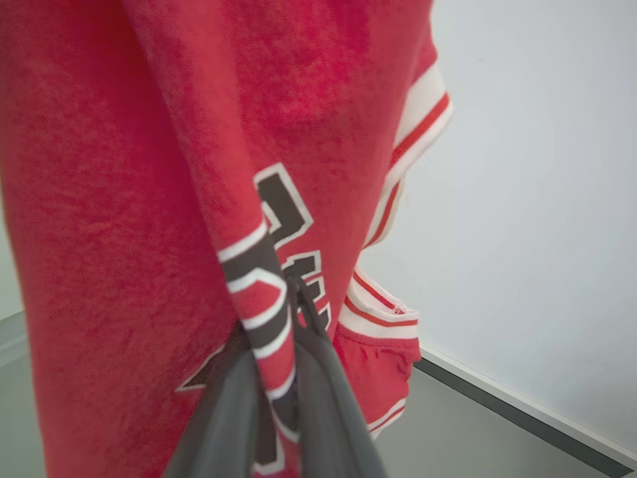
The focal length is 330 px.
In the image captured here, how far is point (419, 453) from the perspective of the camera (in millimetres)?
571

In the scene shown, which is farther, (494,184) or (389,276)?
(389,276)

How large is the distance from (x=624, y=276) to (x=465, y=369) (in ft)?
1.077

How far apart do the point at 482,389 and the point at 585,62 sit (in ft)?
1.980

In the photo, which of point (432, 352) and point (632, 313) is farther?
point (432, 352)

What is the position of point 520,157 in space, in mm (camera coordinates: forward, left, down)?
(526, -304, -123)

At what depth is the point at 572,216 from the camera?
50.8 cm

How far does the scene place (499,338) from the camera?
0.639 meters

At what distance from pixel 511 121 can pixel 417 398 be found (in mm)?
535

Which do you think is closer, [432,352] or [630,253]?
[630,253]

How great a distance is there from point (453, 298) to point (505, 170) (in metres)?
0.263

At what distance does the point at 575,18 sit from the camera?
0.437m

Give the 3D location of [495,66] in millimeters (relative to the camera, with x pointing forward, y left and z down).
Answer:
(507, -256, -251)

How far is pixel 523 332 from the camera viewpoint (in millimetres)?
607

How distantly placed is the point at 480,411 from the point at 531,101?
0.567 meters

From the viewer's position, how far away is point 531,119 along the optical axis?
50.2cm

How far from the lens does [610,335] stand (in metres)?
0.524

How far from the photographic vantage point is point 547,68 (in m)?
0.473

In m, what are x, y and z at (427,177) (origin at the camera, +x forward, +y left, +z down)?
(0.625, -0.197, -0.111)

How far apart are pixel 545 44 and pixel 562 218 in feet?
0.799

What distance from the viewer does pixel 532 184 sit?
527mm
